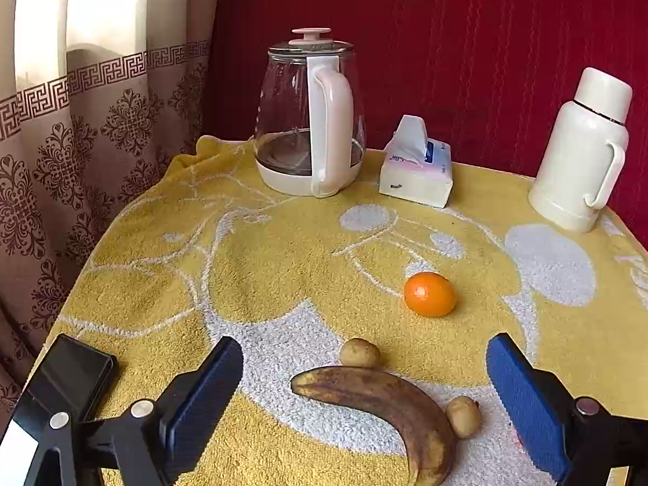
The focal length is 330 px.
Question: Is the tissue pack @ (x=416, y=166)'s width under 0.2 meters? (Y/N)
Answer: Y

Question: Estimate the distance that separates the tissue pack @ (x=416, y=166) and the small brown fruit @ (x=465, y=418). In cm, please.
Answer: About 30.8 centimeters

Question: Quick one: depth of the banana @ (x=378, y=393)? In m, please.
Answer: About 0.194 meters

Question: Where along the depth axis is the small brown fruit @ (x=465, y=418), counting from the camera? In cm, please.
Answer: About 18.6 centimeters

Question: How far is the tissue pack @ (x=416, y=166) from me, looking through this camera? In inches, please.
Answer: About 16.2 inches

